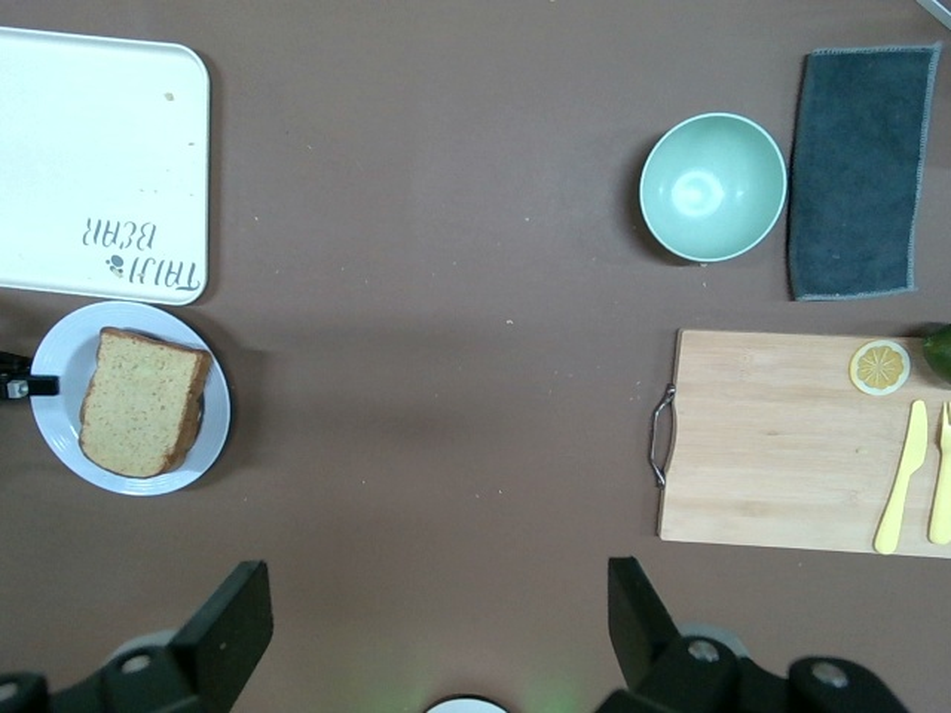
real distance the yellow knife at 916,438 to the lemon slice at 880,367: 8.8 cm
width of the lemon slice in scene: 6.0 cm
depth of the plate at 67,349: 63.9 cm
